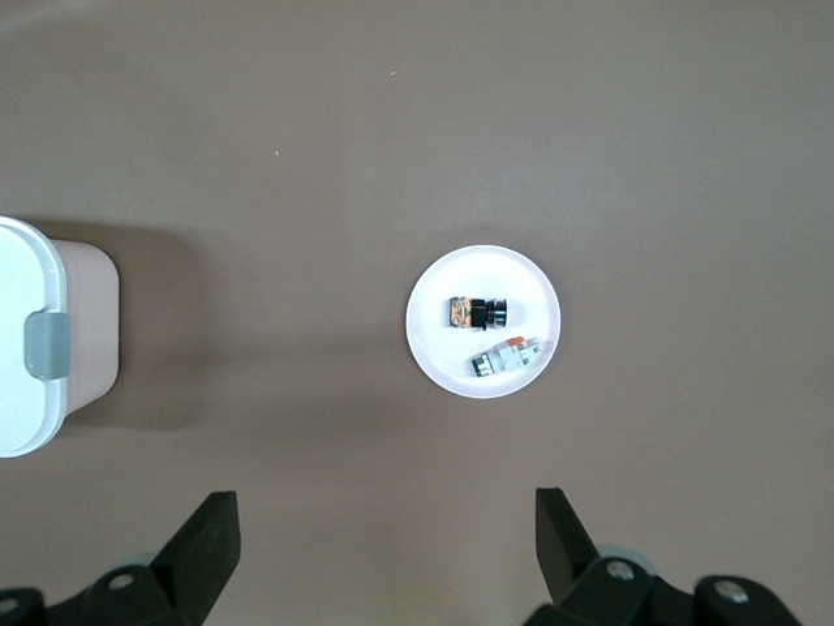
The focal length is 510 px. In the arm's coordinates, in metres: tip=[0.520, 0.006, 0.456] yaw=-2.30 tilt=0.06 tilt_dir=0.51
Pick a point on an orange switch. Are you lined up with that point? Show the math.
Orange switch: at (477, 313)
Going straight down, the gripper lands at: (428, 327)
Offset right in the picture ≈ 0.059 m
Offset up in the picture ≈ 0.018 m
Picture right, in the arm's axes = (cos(yaw), sin(yaw)) = (cos(-2.30), sin(-2.30)) = (-0.666, -0.746)
Picture up, in the arm's axes = (-sin(yaw), cos(yaw)) = (0.746, -0.666)
Move = offset right × picture right + offset up × picture up = 0.059 × (-0.666, -0.746) + 0.018 × (0.746, -0.666) = (-0.026, -0.056) m
Goal = tip + move = (0.520, 0.006) + (-0.026, -0.056) = (0.494, -0.050) m
Length of the move = √((-0.026)² + (-0.056)²) = 0.062 m
Lined up (within 0.02 m)? 0.062 ≥ 0.02, so no
